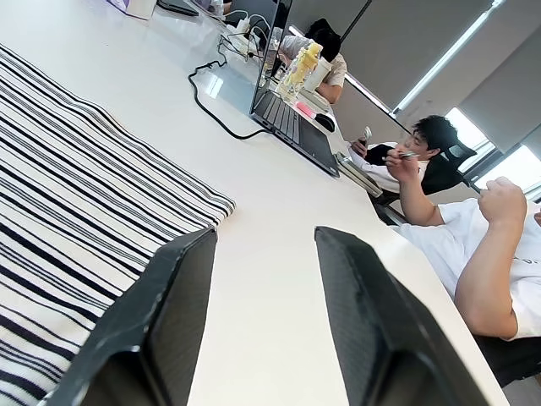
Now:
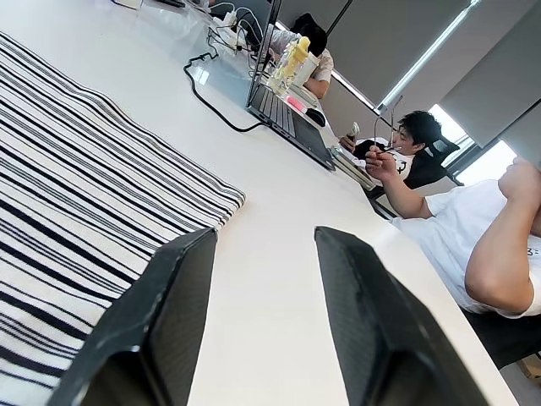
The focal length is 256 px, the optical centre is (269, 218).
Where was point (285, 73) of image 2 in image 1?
[294, 79]
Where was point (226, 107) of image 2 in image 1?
[227, 115]
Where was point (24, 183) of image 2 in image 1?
[6, 193]
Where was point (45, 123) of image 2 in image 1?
[36, 135]
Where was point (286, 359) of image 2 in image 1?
[260, 373]
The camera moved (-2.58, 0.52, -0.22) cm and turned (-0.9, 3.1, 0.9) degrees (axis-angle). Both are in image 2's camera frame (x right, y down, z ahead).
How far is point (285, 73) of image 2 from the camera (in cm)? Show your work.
Same point in image 1: (294, 79)
Lens distortion: small
Without the rotation = (294, 79) rotated by (0.9, -3.1, -0.9) degrees = (278, 74)
Parallax in x = 278 - 285 = -7 px, too small to triangulate
Depth by eye ~ 75.3 cm
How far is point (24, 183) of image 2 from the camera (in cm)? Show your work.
Same point in image 1: (6, 193)
Lens distortion: small
Without the rotation = (6, 193) rotated by (0.9, -3.1, -0.9) degrees = (-25, 192)
Parallax in x = -25 - 24 = -49 px
Pixels from centre = -25 - 269 = -294 px
Depth = (focal length * move right - pixels from centre * move ahead) / parallax = (256 * (-2.58) - (-294) * (-0.22)) / (-49) = (-660.48 - 64.68) / (-49) = -725.16 / (-49) = 14.8 cm
